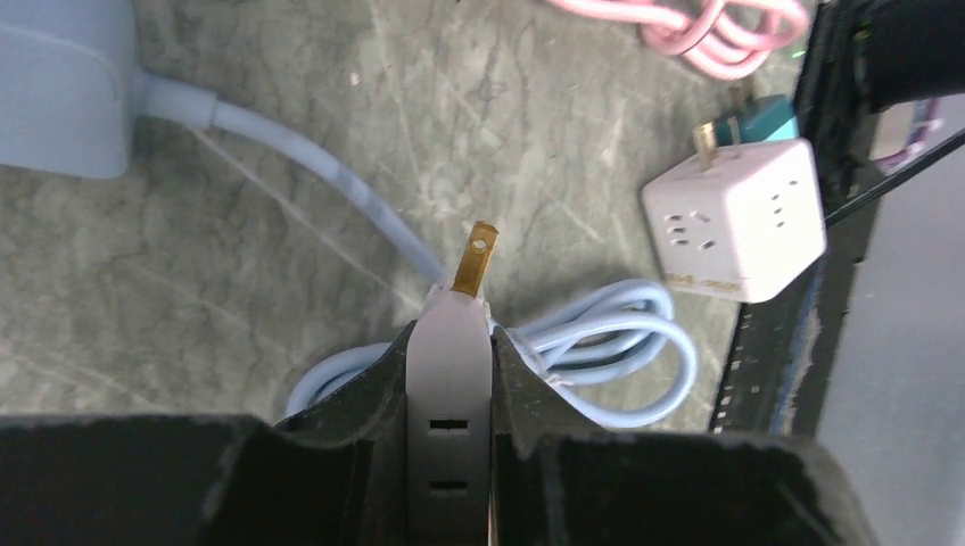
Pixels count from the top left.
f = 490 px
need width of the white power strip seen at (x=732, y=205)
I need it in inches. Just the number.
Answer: 3.0
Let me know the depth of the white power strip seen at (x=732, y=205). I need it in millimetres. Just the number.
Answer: 201
